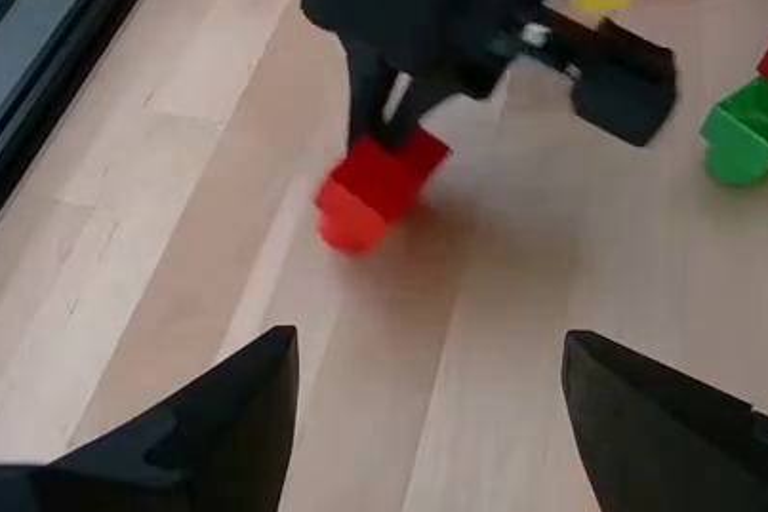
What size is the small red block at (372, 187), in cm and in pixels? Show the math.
Physical size ≈ 6.6 cm
Endpoints: (326, 242), (424, 128)
Size in pixels = √((424 - 326)² + (242 - 128)²) = 150 px
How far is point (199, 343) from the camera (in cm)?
27.3
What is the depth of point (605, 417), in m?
0.09
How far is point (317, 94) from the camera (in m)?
0.34
